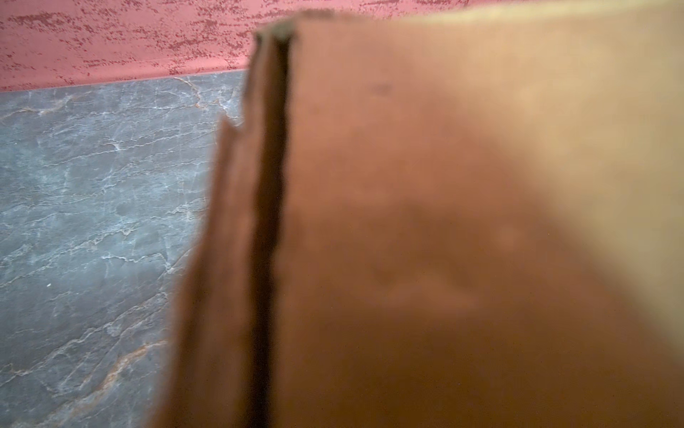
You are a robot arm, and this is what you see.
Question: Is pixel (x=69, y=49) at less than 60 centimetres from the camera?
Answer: Yes

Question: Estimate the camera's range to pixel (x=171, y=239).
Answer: Roughly 19.4 centimetres from the viewpoint.

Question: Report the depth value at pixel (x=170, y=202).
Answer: 20.8 centimetres or so.

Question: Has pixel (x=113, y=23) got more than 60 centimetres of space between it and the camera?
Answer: No

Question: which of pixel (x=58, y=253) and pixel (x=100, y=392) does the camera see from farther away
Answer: The farther one is pixel (x=58, y=253).

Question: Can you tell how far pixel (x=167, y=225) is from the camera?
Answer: Depth: 20.0 centimetres.

